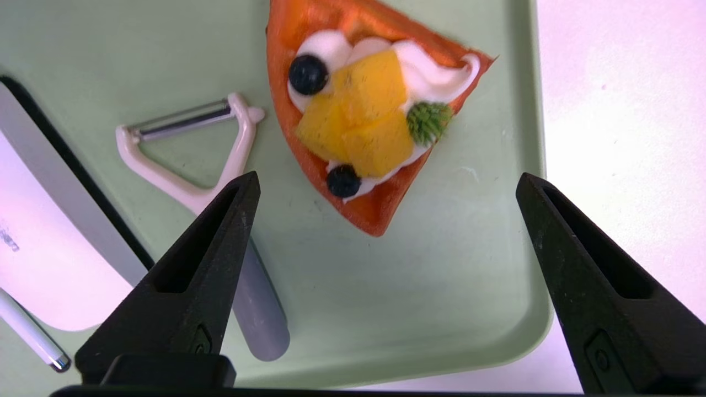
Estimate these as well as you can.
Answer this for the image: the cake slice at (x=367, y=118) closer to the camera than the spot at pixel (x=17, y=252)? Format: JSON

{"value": true}

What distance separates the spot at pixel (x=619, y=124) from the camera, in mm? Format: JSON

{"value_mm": 166}

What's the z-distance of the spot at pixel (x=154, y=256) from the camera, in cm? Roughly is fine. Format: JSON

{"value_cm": 20}

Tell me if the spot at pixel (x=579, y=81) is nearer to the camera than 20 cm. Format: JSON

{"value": true}

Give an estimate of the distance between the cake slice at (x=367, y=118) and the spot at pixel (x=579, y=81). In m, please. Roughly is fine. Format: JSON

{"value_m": 0.11}

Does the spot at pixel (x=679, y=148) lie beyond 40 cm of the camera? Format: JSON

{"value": false}

